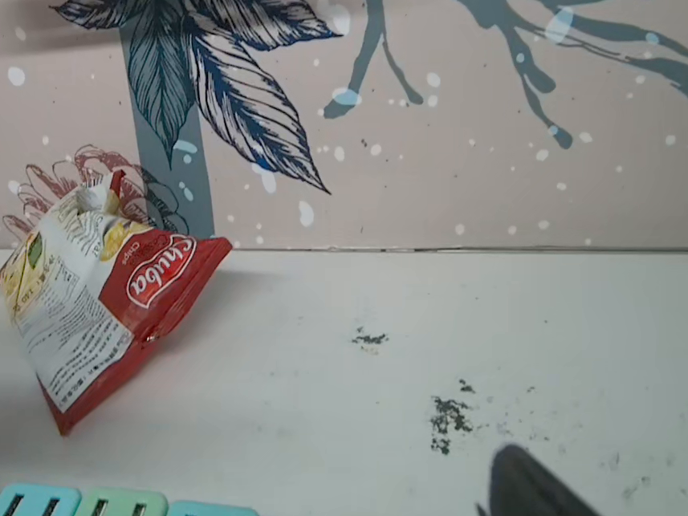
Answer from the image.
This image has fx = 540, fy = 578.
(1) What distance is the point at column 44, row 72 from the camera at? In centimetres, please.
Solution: 58
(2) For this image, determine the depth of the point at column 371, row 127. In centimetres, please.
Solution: 59
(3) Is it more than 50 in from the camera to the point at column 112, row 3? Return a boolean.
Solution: False
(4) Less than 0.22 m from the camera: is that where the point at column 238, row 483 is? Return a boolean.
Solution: False
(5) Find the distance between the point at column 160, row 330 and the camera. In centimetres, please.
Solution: 41
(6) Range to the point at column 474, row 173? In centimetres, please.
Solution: 60
